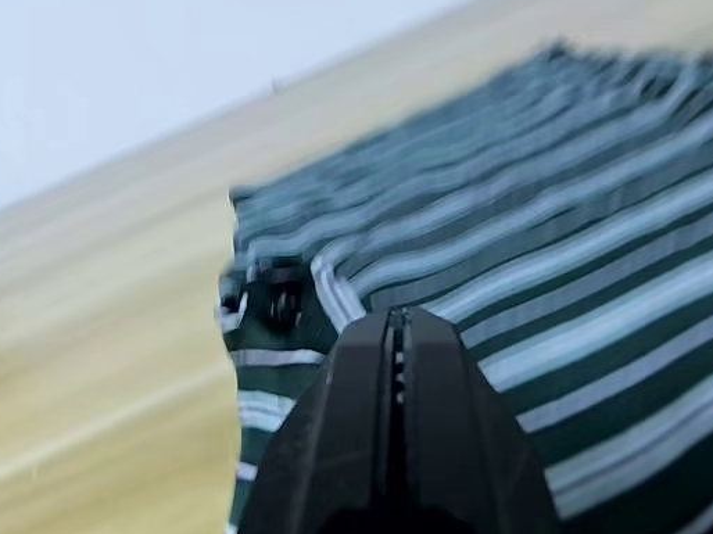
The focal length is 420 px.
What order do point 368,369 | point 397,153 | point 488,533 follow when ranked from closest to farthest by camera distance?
point 488,533 < point 368,369 < point 397,153

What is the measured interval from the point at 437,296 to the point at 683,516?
9.0cm

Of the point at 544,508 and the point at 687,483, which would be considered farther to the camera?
the point at 687,483

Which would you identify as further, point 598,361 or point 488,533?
point 598,361

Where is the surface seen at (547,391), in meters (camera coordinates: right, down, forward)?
(0.053, 0.035, 0.112)

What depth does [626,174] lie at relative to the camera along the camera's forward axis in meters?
0.185

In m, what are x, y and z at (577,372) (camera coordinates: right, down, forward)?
(0.064, 0.031, 0.117)

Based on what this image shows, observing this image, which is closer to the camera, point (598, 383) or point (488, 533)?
point (488, 533)

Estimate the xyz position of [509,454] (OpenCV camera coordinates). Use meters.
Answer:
(0.022, 0.027, 0.058)

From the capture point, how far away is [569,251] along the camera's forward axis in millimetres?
157

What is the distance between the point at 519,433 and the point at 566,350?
0.074 m

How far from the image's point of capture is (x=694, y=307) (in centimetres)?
12.1

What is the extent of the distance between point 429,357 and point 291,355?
0.095 metres

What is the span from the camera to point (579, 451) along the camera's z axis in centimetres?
9.9

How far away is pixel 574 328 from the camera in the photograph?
13.3cm

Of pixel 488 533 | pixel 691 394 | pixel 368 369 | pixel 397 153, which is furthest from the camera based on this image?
pixel 397 153

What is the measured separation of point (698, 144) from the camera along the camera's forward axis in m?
0.180

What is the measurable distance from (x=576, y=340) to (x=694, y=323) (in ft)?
0.107

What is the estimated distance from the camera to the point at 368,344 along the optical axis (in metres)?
0.076

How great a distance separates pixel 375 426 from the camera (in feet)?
0.203

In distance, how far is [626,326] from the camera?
0.412 feet
